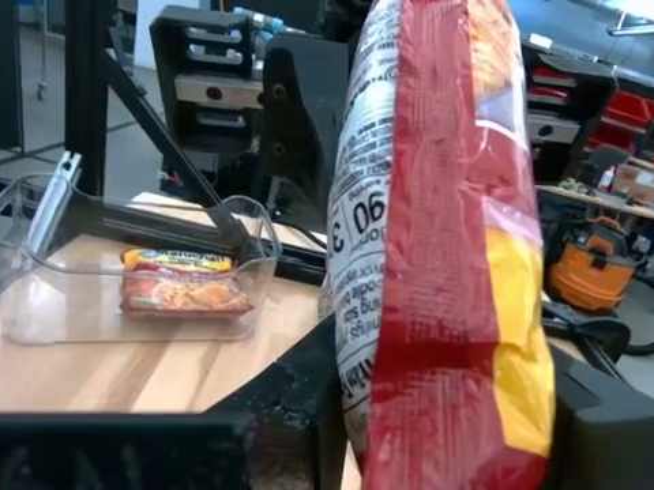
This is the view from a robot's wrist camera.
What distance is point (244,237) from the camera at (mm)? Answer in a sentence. Point (244,237) sits 566 millimetres from the camera.
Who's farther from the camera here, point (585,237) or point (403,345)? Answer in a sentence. Between point (585,237) and point (403,345), the object deeper in the scene is point (585,237).
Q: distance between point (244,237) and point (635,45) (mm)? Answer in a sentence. Going straight from point (244,237) to point (635,45) covers 5173 millimetres.
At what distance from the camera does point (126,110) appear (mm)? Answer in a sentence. From where the picture was taken, point (126,110) is about 541 millimetres away.
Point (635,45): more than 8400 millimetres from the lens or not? No.
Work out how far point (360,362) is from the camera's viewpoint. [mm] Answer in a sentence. From the lens, point (360,362) is about 69 millimetres away.
